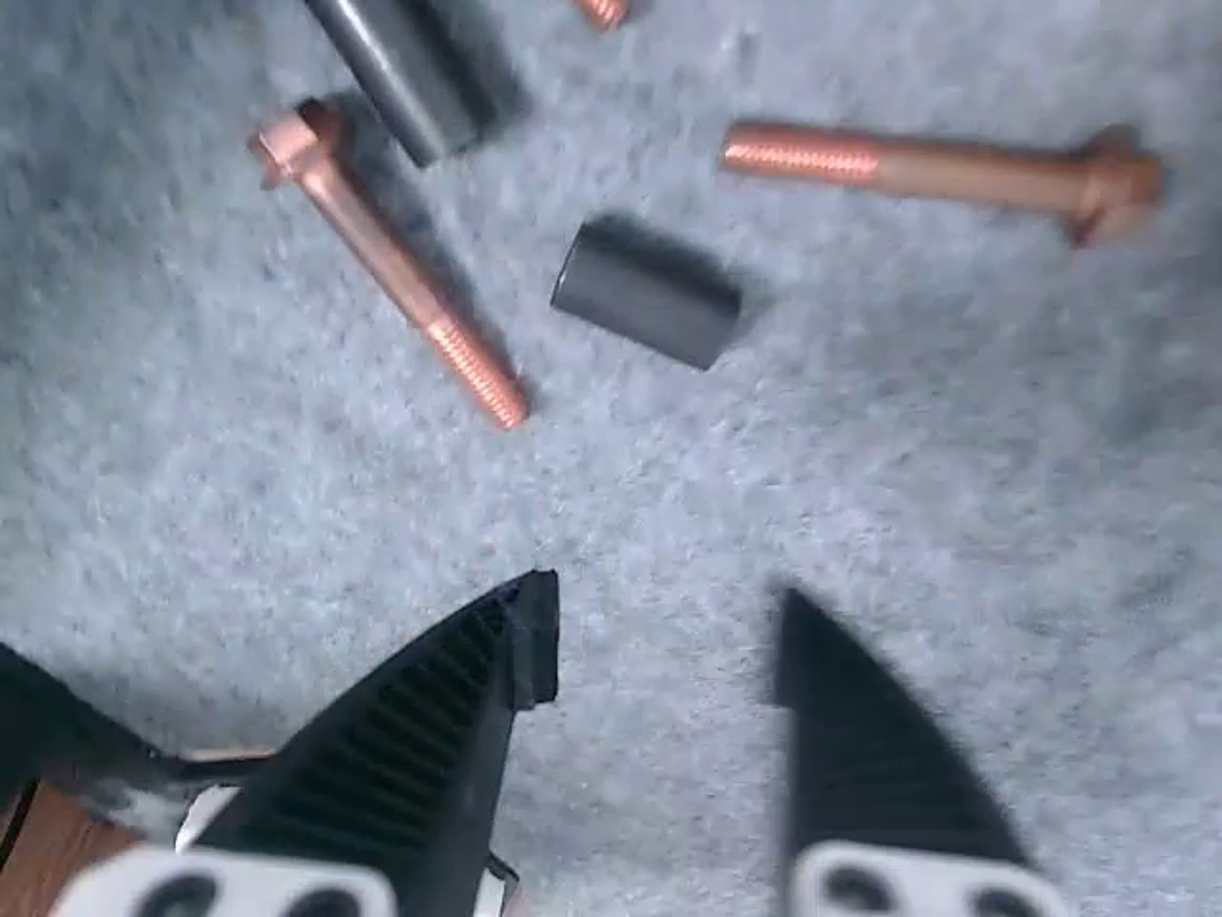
Query: How long is the sleeve? Use mm.
Result: 35 millimetres.
Query: How far is the bolt at (392,258) to the sleeve at (646,293)? Use mm.
Result: 49 millimetres.
Query: what is distance of the sleeve to the camera
Use mm.
Result: 164 millimetres.
